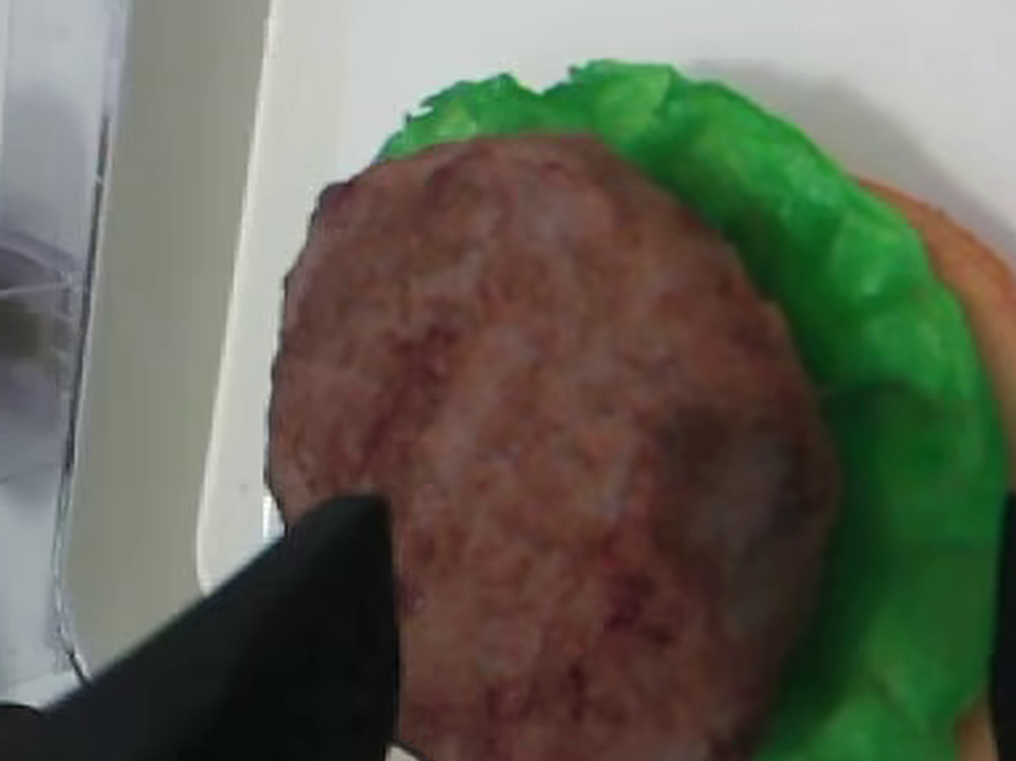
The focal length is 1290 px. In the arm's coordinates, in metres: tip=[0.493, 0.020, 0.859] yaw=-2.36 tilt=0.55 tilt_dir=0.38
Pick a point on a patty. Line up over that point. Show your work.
Patty: at (559, 466)
Where the gripper would land: (827, 491)
Offset right in the image ≈ -0.034 m
Offset up in the image ≈ -0.002 m
Image right, in the arm's axes = (cos(yaw), sin(yaw)) = (cos(-2.36), sin(-2.36)) = (-0.710, -0.704)
Image up, in the arm's axes = (-sin(yaw), cos(yaw)) = (0.704, -0.710)
Move = offset right × image right + offset up × image up = -0.034 × (-0.710, -0.704) + (-0.002) × (0.704, -0.710) = (0.023, 0.025) m
Goal = tip + move = (0.493, 0.020) + (0.023, 0.025) = (0.516, 0.045) m
Distance to move = √(0.023² + 0.025²) = 0.034 m
Lined up before the move (within 0.02 m)? 0.034 ≥ 0.02, so no
